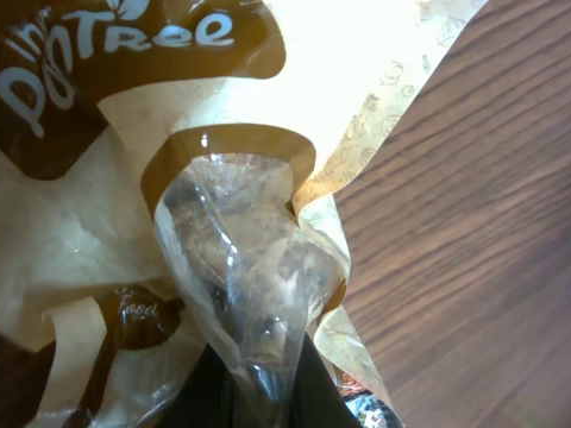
the spot at x=16, y=333 depth (from camera) ... 0.102 m
the spot at x=563, y=282 depth (from camera) ... 0.276 m
the spot at x=218, y=233 depth (from camera) ... 0.110 m
the spot at x=24, y=95 depth (from camera) ... 0.088 m
